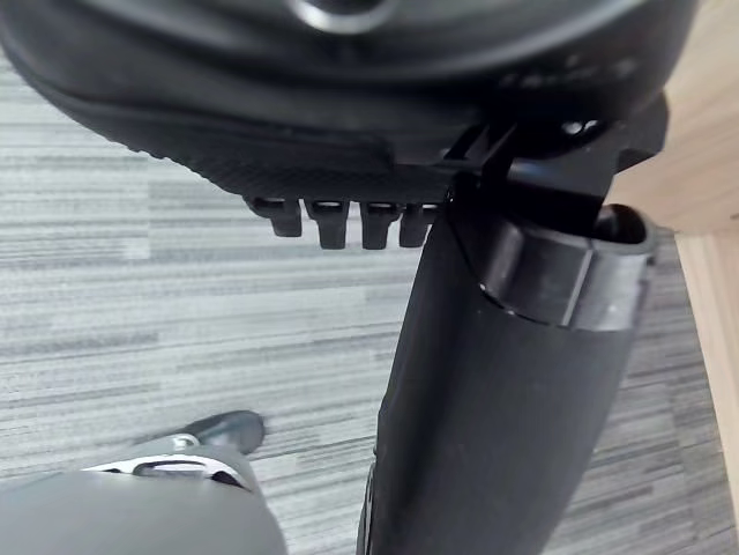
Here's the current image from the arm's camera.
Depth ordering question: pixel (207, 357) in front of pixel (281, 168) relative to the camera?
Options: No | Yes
No

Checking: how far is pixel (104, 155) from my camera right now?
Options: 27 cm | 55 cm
55 cm

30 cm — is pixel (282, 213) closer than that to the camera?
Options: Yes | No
Yes

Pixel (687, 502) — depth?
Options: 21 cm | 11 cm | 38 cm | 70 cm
70 cm

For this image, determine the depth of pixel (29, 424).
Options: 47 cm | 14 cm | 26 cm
47 cm

